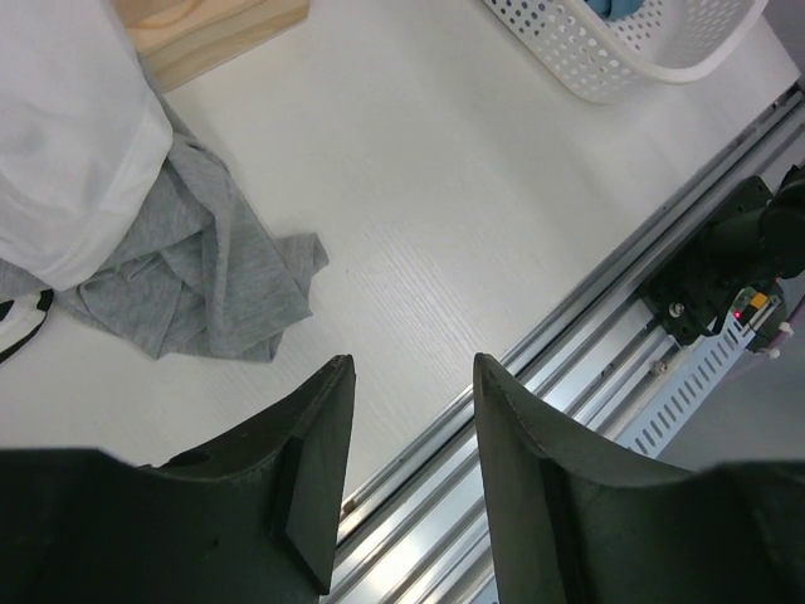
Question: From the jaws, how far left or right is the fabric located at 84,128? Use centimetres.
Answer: 16.6 left

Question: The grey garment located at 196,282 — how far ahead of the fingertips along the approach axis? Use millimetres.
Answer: 127

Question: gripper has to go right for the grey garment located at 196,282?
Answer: nope

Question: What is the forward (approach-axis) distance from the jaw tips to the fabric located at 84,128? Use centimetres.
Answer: 14.1

